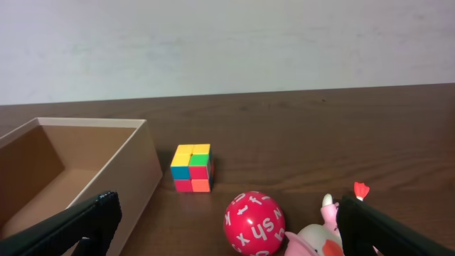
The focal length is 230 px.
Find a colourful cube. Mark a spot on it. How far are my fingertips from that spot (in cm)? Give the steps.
Where the fingertips would meet: at (224, 211), depth ≈ 9.5 cm
Colourful cube: at (192, 166), depth ≈ 30.5 cm
Ahead = object depth - fingertip depth = 30.5 - 9.5 = 21.0 cm
Right of the fingertips ≈ -4.3 cm
Down from the fingertips ≈ 1.7 cm
Total distance = sqrt(ahead^2 + right^2 + down^2) = sqrt(21.0^2 + (-4.3)^2 + 1.7^2) = 21.5 cm
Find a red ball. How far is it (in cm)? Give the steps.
Location: (254, 226)
Edges: (224, 223), (284, 223)
Span in the image = 284 - 224 = 60 px
True span ≈ 5.9 cm
Distance from the camera = focal length * true span / span in the image = 230 * 5.9 / 60 = 22.6 cm
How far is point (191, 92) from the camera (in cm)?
62.4
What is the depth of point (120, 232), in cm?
25.8
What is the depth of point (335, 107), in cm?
51.0
